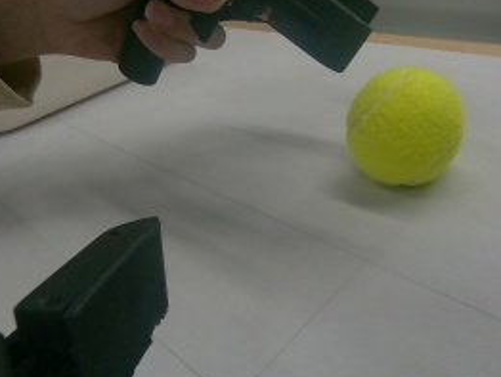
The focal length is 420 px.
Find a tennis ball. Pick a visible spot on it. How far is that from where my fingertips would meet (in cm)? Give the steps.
Where the fingertips would meet: at (332, 242), depth ≈ 11.2 cm
Tennis ball: at (406, 115), depth ≈ 21.3 cm
Forward = object depth - fingertip depth = 21.3 - 11.2 = 10.1 cm
Right of the fingertips ≈ 4.6 cm
Down from the fingertips ≈ -5.9 cm
Distance = √(forward² + right² + down²) = √(10.1² + 4.6² + (-5.9)²) = 12.6 cm
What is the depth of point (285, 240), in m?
0.227
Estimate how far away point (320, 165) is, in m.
0.282
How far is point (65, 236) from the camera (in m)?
0.254
